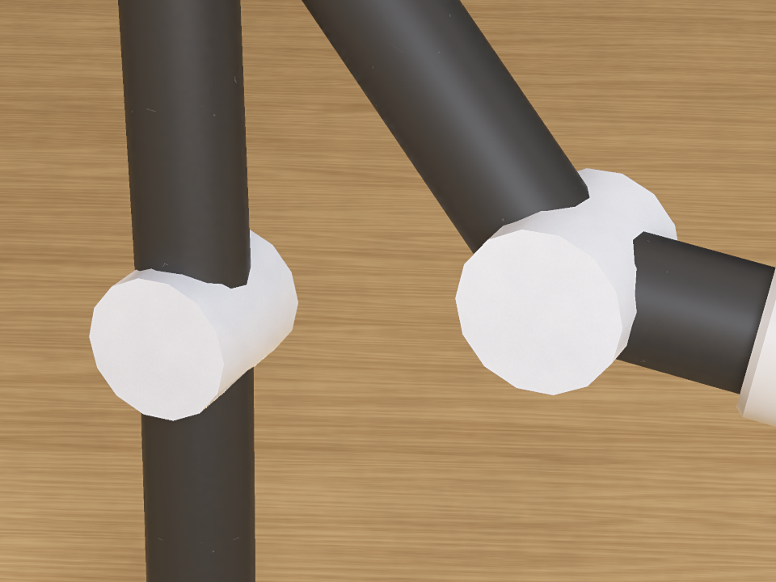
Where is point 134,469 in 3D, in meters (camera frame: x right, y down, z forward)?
(-0.139, 0.098, 1.228)

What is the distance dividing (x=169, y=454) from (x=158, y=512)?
0.031m

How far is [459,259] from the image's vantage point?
4.946 ft

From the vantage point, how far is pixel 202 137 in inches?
34.77

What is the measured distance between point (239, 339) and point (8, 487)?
341 millimetres

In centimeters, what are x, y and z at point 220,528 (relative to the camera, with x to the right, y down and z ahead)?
(-7.2, 10.1, 95.4)

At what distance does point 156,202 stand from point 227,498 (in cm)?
13.8

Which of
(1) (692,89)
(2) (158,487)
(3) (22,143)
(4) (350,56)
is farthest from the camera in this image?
(1) (692,89)

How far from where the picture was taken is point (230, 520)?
95.6cm

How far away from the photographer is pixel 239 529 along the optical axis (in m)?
0.962

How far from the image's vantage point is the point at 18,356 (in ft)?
4.454

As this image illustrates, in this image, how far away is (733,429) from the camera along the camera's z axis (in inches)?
50.52

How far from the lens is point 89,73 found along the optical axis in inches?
73.21

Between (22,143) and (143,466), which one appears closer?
(143,466)

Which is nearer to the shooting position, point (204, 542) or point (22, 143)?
point (204, 542)

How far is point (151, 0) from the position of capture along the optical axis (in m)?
0.862

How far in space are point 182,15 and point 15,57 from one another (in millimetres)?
1062

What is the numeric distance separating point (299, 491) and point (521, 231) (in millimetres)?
460

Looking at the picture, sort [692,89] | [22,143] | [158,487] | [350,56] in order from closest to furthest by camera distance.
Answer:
[350,56]
[158,487]
[22,143]
[692,89]

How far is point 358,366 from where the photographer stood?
135.2cm

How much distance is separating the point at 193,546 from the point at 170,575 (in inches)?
0.76

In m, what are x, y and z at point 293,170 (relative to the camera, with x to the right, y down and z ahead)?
(-0.071, -0.090, 1.658)
